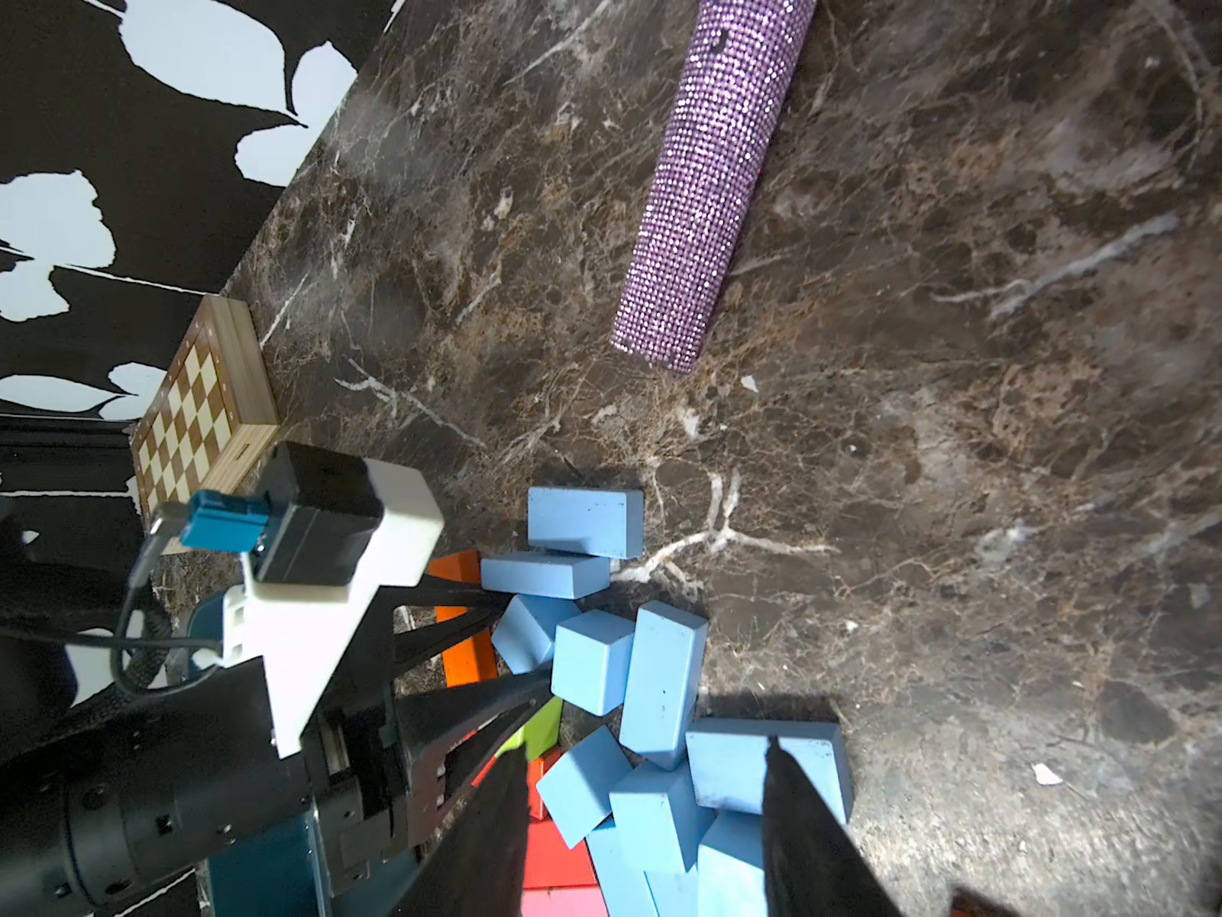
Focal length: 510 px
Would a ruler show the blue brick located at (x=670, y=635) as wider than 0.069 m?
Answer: Nope.
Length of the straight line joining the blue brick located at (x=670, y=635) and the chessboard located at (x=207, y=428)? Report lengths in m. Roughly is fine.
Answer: About 0.45 m apart.
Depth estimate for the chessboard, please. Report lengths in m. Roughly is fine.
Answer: Its depth is about 0.44 m.
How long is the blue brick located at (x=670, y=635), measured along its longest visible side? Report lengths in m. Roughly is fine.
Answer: 0.06 m.
